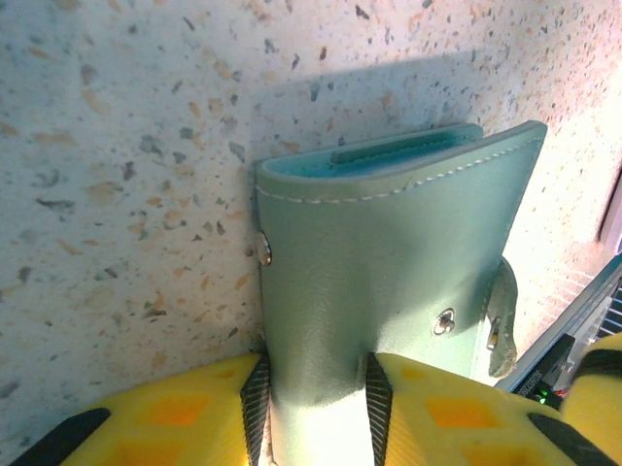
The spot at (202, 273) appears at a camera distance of 7 centimetres.
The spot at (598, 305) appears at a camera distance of 45 centimetres.
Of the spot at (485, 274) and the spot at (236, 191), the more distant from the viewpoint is the spot at (485, 274).
